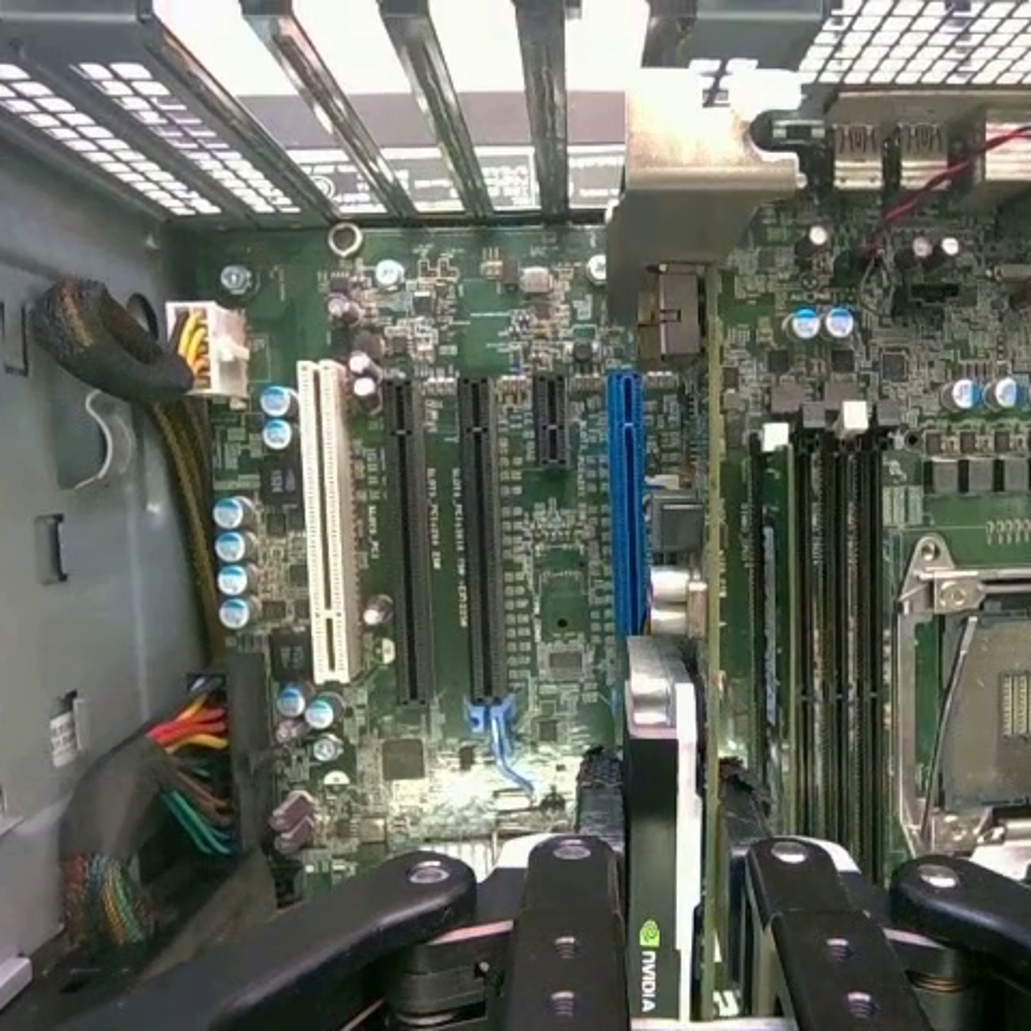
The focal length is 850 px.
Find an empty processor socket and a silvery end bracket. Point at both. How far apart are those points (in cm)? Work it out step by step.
Empty processor socket: pixel (1023, 699), depth ~ 25.0 cm
Silvery end bracket: pixel (686, 162), depth ~ 11.7 cm
Difference in the image plane ~ 15.0 cm
Depth difference = 25.0 - 11.7 = 13.3 cm
Straight-line distance = sqrt(difference in the image plane**2 + depth difference**2) = sqrt(15.0**2 + 13.3**2) = 20.0 cm
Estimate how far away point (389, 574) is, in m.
0.237
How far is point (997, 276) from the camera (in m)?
0.241
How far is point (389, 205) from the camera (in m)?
0.219
